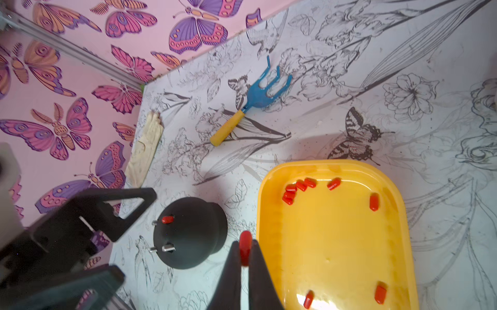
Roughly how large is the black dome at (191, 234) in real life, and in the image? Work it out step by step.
Real size ≈ 11.0 cm
Endpoints: (170, 204), (207, 257)
Size in pixels = √((207 − 170)² + (257 − 204)²) = 65 px
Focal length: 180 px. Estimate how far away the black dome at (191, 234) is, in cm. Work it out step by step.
Distance from the camera = focal length × real size ÷ size in pixels = 180 × 11.0 ÷ 65 = 30.5 cm
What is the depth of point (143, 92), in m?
0.736
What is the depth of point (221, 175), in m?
0.399
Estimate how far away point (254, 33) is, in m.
0.432
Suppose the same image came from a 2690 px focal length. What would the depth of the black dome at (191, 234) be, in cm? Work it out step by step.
Distance from the camera = focal length × real size ÷ size in pixels = 2690 × 11.0 ÷ 65 = 455.2 cm
